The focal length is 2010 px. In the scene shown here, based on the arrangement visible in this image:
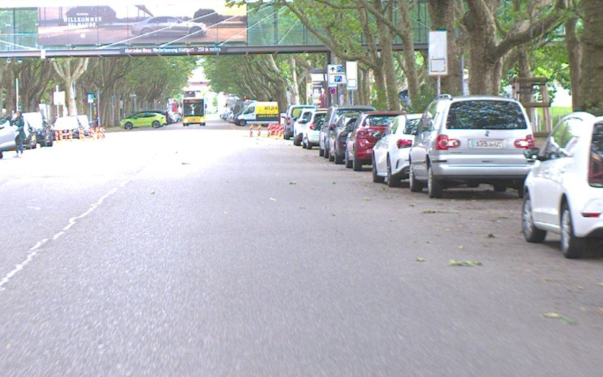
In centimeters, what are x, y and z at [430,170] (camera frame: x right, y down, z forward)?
(233, -32, 3630)

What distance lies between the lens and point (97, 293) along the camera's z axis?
15948mm

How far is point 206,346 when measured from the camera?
12443 mm

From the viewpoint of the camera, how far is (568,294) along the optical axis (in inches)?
636

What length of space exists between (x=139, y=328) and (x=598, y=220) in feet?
23.7

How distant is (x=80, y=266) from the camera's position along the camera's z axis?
18.5 m

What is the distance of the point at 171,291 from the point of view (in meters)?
16.0

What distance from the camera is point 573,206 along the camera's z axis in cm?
2030

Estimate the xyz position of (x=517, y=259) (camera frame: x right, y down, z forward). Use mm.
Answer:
(2108, 688, 19724)

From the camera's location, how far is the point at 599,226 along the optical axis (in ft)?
64.1

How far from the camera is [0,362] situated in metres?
11.8

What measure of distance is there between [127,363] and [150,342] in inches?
39.6

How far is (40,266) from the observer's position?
61.0 feet

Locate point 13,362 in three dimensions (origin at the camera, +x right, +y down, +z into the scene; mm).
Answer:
(-1668, 1005, 11626)
